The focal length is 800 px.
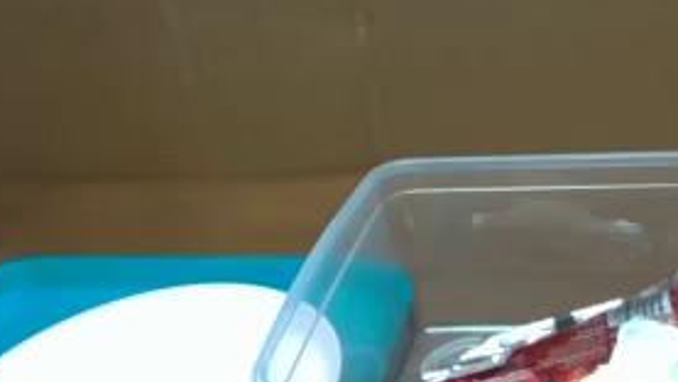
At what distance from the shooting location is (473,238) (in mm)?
407

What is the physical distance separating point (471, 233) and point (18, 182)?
19.44 inches

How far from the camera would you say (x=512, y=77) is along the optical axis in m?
0.594

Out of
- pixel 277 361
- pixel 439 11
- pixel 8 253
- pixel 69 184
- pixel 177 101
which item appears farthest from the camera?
pixel 69 184

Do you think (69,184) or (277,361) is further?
(69,184)

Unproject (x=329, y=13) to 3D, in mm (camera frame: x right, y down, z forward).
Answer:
(-5, -133, 610)

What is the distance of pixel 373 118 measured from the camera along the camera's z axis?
25.27 inches

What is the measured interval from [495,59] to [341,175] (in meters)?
0.162

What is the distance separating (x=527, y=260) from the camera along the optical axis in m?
0.405

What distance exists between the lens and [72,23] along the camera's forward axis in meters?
0.673

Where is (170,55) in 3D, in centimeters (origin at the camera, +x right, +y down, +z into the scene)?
(-12.8, -10.7, 66.3)

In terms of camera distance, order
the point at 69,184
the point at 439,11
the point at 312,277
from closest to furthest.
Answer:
the point at 312,277 < the point at 439,11 < the point at 69,184

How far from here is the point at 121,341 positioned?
0.462 meters

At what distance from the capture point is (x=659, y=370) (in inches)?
13.12

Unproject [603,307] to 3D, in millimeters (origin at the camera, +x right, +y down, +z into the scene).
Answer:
(123, 54, 356)

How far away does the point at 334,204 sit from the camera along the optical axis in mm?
616

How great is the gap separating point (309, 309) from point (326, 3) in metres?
0.349

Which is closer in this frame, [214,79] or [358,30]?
[358,30]

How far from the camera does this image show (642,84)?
568 mm

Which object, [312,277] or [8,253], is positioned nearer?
[312,277]

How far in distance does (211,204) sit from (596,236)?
348 mm

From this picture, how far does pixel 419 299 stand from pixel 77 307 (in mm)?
225

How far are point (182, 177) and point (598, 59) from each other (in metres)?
0.363
